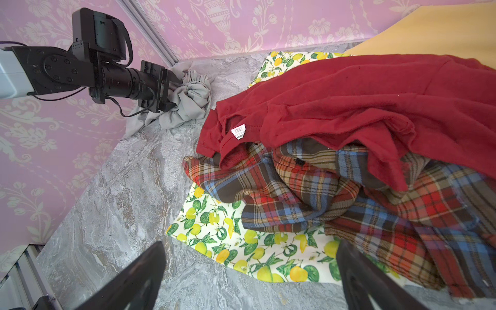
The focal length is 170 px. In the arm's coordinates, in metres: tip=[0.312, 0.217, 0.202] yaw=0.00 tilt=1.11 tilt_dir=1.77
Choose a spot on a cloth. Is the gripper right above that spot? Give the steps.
Cloth: at (190, 95)
Spot straight below the gripper: (290, 265)
Gap right in the picture ~ -0.212 m
Gap up in the picture ~ 0.368 m
Picture right, in the arm's axes = (cos(yaw), sin(yaw)) = (cos(0.00), sin(0.00)) = (1.000, 0.000)
Picture up, in the arm's axes = (-sin(yaw), cos(yaw)) = (0.000, 1.000)
Move = gap right * picture right + gap up * picture up = -0.212 * (1.000, 0.000) + 0.368 * (0.000, 1.000) = (-0.212, 0.368) m
Target = tip + move = (0.312, 0.217) + (-0.212, 0.368) = (0.100, 0.585) m
Length of the move = sqrt((-0.212)**2 + 0.368**2) = 0.425 m
Lined up (within 0.02 m)? 0.425 >= 0.02, so no
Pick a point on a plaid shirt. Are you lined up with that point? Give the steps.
Plaid shirt: at (426, 229)
Spot straight below the gripper: (290, 265)
Gap right in the picture ~ 0.136 m
Gap up in the picture ~ 0.024 m
Picture right, in the arm's axes = (cos(yaw), sin(yaw)) = (cos(0.00), sin(0.00)) = (1.000, 0.000)
Picture up, in the arm's axes = (-sin(yaw), cos(yaw)) = (0.000, 1.000)
Move = gap right * picture right + gap up * picture up = 0.136 * (1.000, 0.000) + 0.024 * (0.000, 1.000) = (0.136, 0.024) m
Target = tip + move = (0.312, 0.217) + (0.136, 0.024) = (0.448, 0.241) m
Length of the move = sqrt(0.136**2 + 0.024**2) = 0.138 m
Lined up (within 0.02 m)? 0.138 >= 0.02, so no
